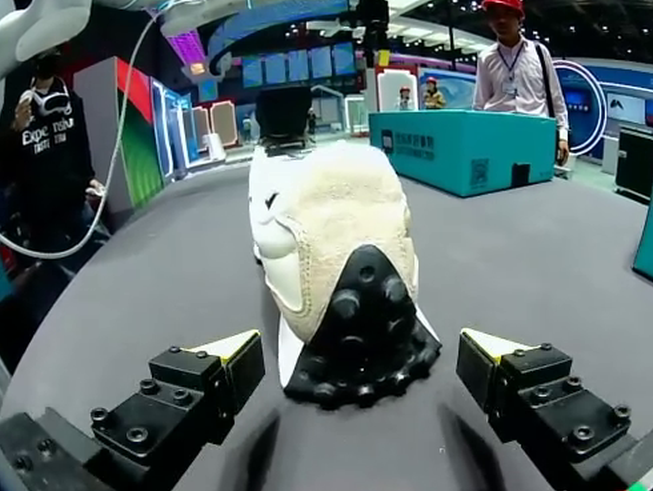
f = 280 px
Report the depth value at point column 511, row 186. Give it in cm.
The camera is separated from point column 511, row 186 by 42.6 cm.
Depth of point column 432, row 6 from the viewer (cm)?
Point column 432, row 6 is at a depth of 504.4 cm.
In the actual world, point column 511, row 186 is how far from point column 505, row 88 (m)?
As the crow flies, point column 511, row 186 to point column 505, row 88 is 1.059 m.
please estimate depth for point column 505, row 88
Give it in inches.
The z-distance from the camera to point column 505, row 88 is 40.8 in.
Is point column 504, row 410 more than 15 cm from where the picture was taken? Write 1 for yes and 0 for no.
0
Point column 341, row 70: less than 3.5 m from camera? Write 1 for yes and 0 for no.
0
